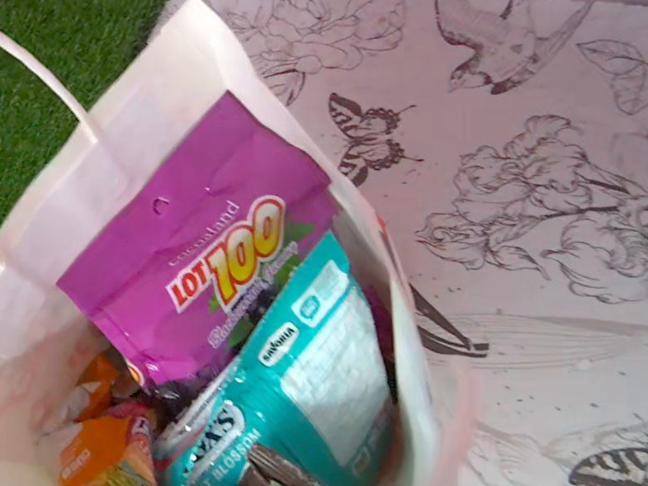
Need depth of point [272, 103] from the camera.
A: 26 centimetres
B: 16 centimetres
A
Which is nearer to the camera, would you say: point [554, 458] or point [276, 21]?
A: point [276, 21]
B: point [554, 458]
B
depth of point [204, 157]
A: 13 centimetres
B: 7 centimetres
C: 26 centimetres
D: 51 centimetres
C
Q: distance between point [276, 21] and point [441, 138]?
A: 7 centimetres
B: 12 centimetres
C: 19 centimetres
C
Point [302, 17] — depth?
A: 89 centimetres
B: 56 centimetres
B
